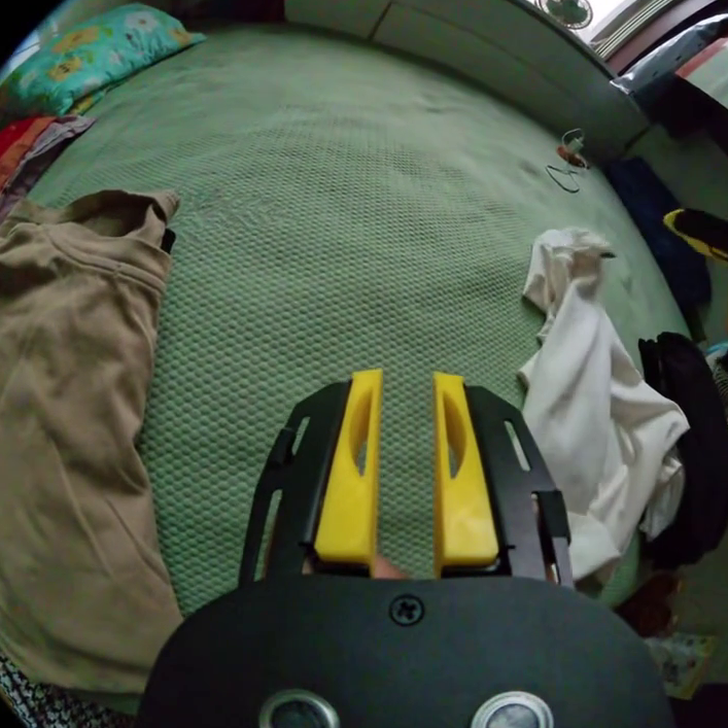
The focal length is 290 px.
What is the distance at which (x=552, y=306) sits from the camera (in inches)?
13.43

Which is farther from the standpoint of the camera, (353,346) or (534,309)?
(534,309)

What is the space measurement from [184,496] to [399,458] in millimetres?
166

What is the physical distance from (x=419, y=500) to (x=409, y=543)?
37mm

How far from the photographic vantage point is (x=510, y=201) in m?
0.421

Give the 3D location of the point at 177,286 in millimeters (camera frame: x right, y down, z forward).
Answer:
(-155, -65, 212)

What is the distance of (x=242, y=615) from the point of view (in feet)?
0.140

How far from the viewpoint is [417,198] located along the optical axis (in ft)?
1.099

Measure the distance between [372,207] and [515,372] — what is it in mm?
244

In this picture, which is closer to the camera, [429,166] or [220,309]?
[220,309]

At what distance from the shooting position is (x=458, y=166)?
0.413m

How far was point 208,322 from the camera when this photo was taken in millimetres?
211

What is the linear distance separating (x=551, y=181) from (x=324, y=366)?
0.760 m

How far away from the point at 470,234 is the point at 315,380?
27.5cm

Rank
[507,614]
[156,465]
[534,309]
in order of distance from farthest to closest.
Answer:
[534,309] → [156,465] → [507,614]

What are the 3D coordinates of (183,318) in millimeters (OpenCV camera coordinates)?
(-142, -37, 206)

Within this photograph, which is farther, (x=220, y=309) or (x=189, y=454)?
(x=220, y=309)

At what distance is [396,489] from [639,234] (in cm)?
133.5

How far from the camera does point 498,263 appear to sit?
33.7 centimetres

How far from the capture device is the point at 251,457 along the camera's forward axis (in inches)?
7.61

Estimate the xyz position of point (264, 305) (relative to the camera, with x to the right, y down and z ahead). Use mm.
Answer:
(-82, -48, 230)

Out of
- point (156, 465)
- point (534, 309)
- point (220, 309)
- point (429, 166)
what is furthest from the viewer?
point (429, 166)

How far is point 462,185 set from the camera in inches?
15.22
